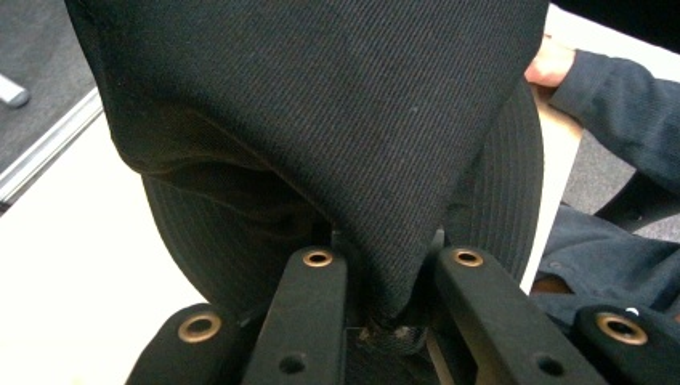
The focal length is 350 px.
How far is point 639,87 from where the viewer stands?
442 millimetres

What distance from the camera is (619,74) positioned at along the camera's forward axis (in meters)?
0.447

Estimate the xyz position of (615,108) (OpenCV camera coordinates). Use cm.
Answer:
(35.8, -11.0, 44.9)

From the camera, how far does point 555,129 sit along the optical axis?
495 mm

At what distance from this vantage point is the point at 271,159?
0.074m

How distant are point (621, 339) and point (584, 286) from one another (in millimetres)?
437

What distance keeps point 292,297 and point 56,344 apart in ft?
1.506

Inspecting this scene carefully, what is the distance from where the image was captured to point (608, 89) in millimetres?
449

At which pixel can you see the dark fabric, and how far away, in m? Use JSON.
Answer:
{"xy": [321, 121], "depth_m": 0.071}

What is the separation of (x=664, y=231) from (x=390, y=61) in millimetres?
1501

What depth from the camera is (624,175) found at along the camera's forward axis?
44.99 inches

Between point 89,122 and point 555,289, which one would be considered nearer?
point 555,289

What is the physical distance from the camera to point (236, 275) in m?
0.146

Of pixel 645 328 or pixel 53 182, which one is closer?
pixel 645 328

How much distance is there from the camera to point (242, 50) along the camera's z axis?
7.1cm

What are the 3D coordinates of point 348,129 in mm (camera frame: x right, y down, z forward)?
(2, -13, 72)

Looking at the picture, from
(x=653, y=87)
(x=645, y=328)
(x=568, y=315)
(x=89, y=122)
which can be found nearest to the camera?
(x=645, y=328)

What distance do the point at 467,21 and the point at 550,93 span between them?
1.759 ft
